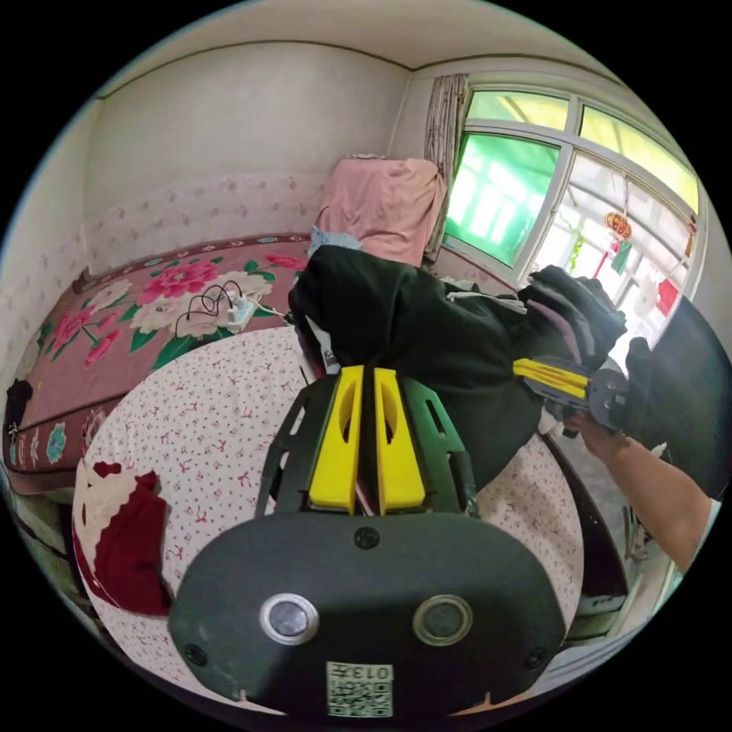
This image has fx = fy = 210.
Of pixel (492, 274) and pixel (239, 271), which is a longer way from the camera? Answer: pixel (492, 274)
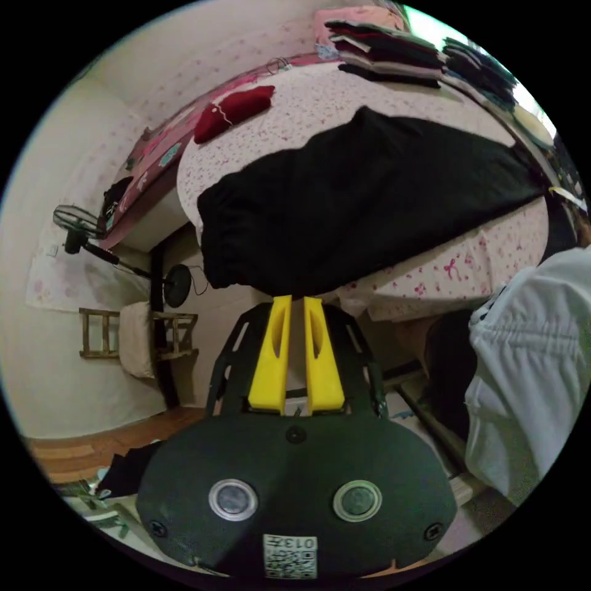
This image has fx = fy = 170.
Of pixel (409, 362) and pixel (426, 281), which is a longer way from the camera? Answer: pixel (409, 362)
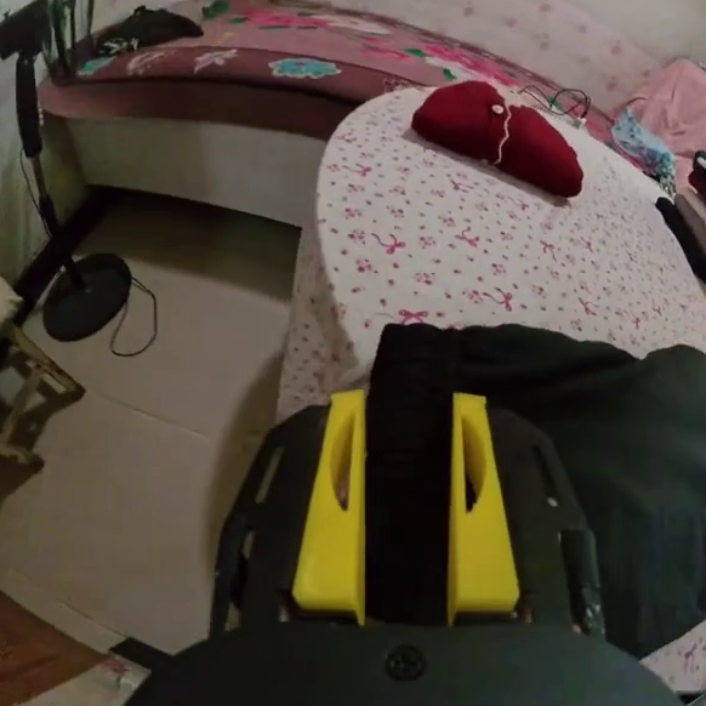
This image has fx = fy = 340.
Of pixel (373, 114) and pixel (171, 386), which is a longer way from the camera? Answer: pixel (171, 386)
